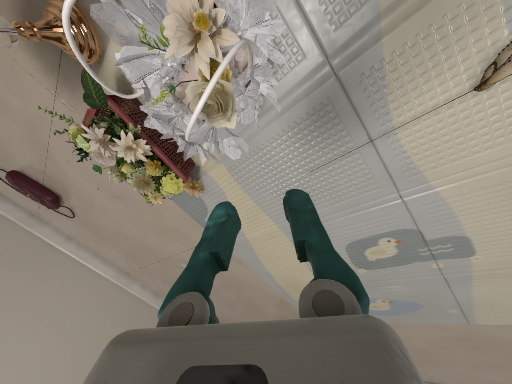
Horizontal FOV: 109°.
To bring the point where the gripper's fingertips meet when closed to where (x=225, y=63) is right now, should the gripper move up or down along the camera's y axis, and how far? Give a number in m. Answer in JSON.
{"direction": "up", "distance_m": 0.157}

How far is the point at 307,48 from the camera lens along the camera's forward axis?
1.200 feet

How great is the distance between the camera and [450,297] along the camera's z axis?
681 millimetres

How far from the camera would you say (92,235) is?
1.343 m

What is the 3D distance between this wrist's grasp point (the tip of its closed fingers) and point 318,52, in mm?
396

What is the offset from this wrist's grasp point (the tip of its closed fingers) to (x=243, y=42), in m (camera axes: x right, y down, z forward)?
(-0.018, -0.191, 0.097)

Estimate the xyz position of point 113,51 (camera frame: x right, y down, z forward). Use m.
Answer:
(-0.370, -0.365, 0.477)

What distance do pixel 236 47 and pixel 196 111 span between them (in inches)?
3.38

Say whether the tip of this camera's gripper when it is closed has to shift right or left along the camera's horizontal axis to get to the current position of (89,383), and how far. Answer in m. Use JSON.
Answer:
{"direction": "left", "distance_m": 0.041}

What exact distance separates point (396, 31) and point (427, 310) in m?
1.011

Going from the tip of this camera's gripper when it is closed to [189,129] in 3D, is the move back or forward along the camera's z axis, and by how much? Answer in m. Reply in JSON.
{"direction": "forward", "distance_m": 0.125}

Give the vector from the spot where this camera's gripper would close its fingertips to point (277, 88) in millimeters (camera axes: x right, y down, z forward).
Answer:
(46, -251, 301)

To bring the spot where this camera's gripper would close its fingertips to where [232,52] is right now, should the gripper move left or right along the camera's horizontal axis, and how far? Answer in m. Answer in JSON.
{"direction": "left", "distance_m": 0.030}

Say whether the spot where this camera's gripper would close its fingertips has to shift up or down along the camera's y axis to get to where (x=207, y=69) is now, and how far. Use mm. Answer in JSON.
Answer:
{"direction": "up", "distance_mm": 197}

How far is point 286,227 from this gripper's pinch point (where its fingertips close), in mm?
601

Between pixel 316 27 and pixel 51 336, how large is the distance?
87.11 inches

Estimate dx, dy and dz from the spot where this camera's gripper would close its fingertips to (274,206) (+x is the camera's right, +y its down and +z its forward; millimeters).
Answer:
(62, 39, 528)

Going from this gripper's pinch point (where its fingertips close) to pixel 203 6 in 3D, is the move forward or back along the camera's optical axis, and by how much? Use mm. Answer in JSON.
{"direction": "forward", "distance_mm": 119}

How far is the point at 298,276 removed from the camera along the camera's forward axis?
885 millimetres

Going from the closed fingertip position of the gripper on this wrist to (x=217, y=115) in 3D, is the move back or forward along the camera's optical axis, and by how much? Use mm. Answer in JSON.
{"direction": "forward", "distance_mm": 179}
